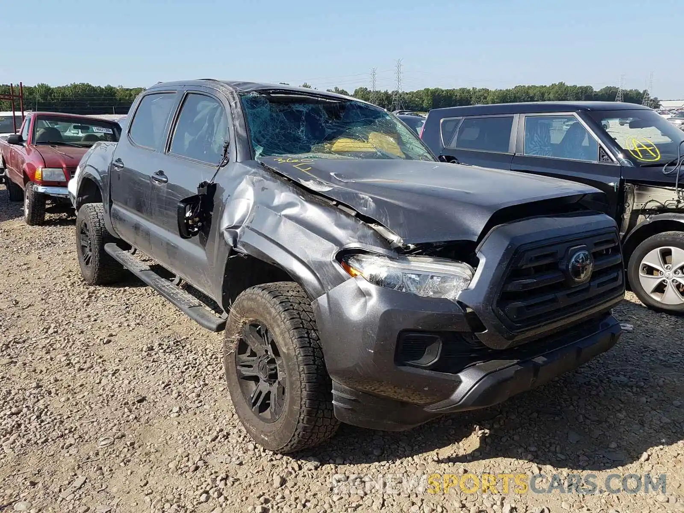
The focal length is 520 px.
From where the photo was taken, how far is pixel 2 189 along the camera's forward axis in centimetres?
1214

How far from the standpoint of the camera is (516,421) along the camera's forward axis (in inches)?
116

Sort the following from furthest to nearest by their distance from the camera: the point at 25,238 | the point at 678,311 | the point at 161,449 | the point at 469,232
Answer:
the point at 25,238, the point at 678,311, the point at 161,449, the point at 469,232

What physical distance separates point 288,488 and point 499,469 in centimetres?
103

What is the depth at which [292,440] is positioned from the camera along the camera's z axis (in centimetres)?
248

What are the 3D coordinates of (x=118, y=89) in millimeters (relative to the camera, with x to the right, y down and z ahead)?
(-15848, -11791, 37094)

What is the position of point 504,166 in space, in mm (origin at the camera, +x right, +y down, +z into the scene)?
(1858, -1036, 6000)

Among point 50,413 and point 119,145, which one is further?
point 119,145

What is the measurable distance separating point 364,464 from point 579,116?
4453 mm

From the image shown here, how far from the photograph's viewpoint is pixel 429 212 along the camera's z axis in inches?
90.2

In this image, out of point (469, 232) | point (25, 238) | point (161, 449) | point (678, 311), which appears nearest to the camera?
point (469, 232)

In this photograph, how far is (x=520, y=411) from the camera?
120 inches

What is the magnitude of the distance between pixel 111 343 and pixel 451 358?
2.89 m

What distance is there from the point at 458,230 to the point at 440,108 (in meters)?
5.42

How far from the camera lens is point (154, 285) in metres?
3.81

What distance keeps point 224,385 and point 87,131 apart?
7387mm

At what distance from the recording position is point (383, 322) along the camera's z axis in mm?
2104

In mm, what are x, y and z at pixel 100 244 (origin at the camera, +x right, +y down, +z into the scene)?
(-2293, -116, 4977)

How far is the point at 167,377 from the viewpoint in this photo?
3500 millimetres

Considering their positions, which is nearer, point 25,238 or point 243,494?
point 243,494

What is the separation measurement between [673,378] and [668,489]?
1263 mm

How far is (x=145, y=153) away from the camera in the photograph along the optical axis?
4.17 m
